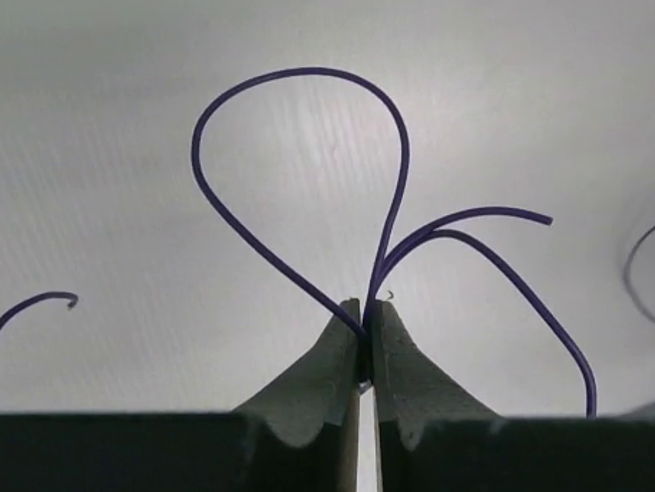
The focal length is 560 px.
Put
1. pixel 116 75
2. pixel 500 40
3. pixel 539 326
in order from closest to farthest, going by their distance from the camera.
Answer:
pixel 116 75
pixel 500 40
pixel 539 326

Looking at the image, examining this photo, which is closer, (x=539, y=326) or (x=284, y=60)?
(x=284, y=60)

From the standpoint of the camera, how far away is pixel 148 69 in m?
0.28

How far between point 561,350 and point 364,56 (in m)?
0.22

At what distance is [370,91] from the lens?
0.974 ft

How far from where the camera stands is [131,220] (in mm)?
288

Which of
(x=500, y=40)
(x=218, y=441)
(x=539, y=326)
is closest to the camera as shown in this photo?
(x=218, y=441)

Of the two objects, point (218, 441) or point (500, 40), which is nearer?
point (218, 441)

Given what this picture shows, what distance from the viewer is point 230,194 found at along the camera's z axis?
0.29 m

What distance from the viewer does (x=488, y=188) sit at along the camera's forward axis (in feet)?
1.05

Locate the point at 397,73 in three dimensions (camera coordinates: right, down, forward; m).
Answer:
(0.038, -0.092, 0.298)

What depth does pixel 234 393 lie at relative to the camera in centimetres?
31.5

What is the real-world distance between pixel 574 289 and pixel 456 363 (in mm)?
89

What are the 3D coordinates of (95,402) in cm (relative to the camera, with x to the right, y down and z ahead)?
(-12.1, 8.2, 30.2)

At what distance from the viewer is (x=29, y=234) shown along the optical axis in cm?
28.1

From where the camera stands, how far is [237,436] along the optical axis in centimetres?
3.3

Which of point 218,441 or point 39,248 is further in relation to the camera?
point 39,248

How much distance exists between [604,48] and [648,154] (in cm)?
7.3

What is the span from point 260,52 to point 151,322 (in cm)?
14.8

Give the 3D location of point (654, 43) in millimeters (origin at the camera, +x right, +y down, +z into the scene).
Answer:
(197, -122, 322)

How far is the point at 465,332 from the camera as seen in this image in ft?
1.10

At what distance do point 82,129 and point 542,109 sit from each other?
0.24 metres

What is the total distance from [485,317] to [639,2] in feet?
0.68
